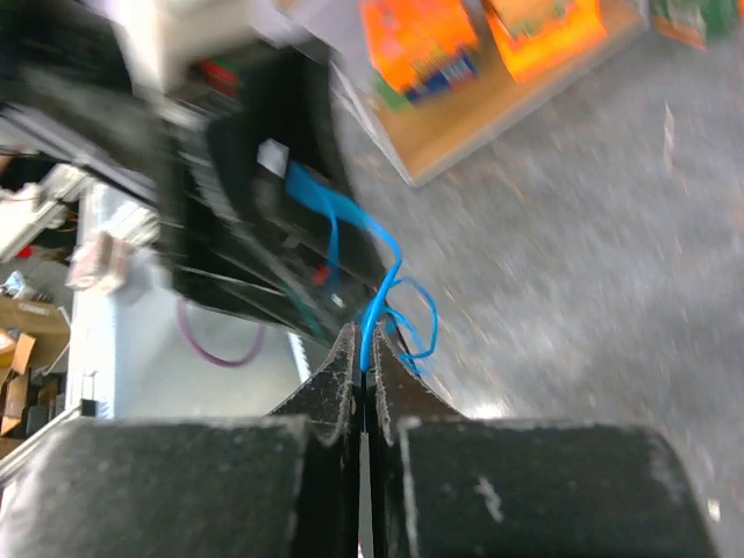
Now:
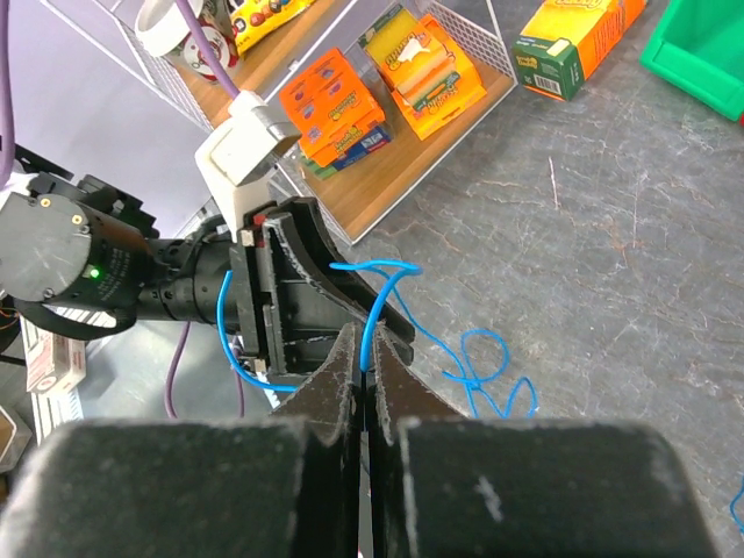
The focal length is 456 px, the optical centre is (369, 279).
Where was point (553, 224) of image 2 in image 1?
[659, 188]
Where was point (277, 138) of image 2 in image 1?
out of view
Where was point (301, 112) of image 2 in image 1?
[382, 21]
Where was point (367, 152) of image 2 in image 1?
[450, 86]
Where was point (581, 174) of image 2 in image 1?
[708, 133]
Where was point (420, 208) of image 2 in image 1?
[496, 155]
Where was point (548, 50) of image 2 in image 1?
out of view
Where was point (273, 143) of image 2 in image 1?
out of view
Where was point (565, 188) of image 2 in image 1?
[683, 149]
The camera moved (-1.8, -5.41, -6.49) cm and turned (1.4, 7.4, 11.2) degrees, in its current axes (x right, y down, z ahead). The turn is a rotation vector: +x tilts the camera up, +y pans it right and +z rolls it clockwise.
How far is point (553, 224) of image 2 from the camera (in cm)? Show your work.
Same point in image 1: (659, 188)
Lens distortion: small
Without the rotation = (659, 188) rotated by (-1.4, -7.4, -11.2) degrees = (561, 160)
Shift in y = 160 − 224 = -64 px
Pixels from centre = 160 − 279 = -119 px
Depth = (focal length × move down − pixels from centre × move ahead) ÷ shift = (456 × (-5.41) − (-119) × (-6.49)) ÷ (-64) = (-2466.96 − 772.31) ÷ (-64) = -3239.27 ÷ (-64) = 50.6 cm
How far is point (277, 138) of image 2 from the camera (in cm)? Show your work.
Same point in image 1: out of view, so can't triangulate
Depth by eye ≈ 24.4 cm
